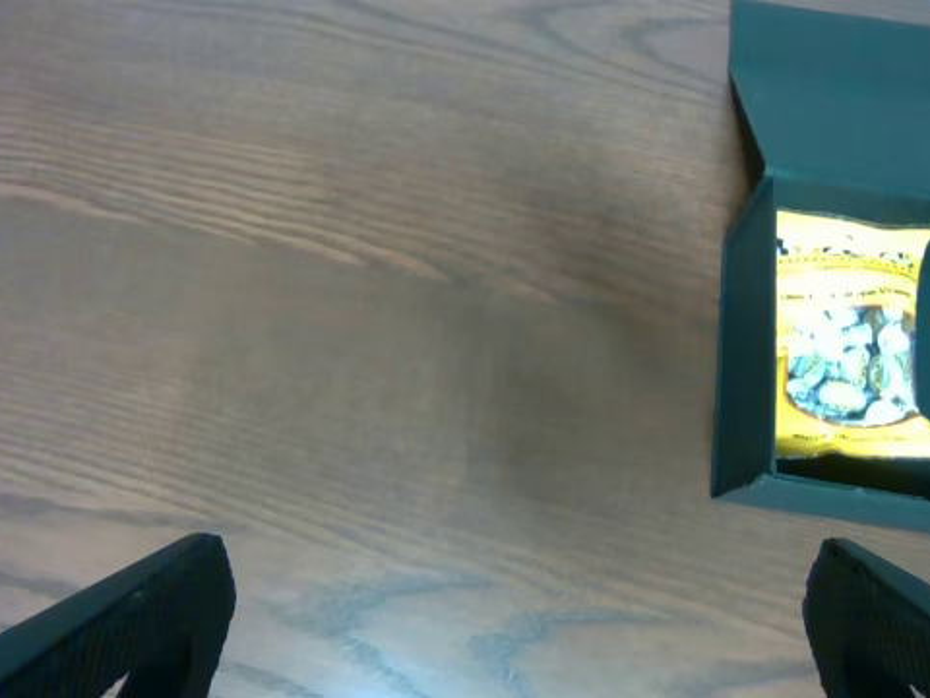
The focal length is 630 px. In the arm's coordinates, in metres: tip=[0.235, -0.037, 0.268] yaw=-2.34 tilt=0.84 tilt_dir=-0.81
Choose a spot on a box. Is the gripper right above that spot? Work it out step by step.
Box: at (882, 146)
Spot straight below the gripper: (489, 596)
Error right in the picture ≈ 0.252 m
Error up in the picture ≈ 0.279 m
Picture right, in the arm's axes = (cos(yaw), sin(yaw)) = (cos(-2.34), sin(-2.34)) = (-0.696, -0.718)
Picture up, in the arm's axes = (-sin(yaw), cos(yaw)) = (0.718, -0.696)
Move = error right × picture right + error up × picture up = 0.252 × (-0.696, -0.718) + 0.279 × (0.718, -0.696) = (0.025, -0.375) m
Goal = tip + move = (0.235, -0.037) + (0.025, -0.375) = (0.260, -0.412) m
Length of the move = √(0.025² + (-0.375)²) = 0.376 m
Lined up (within 0.02 m)? 0.376 ≥ 0.02, so no
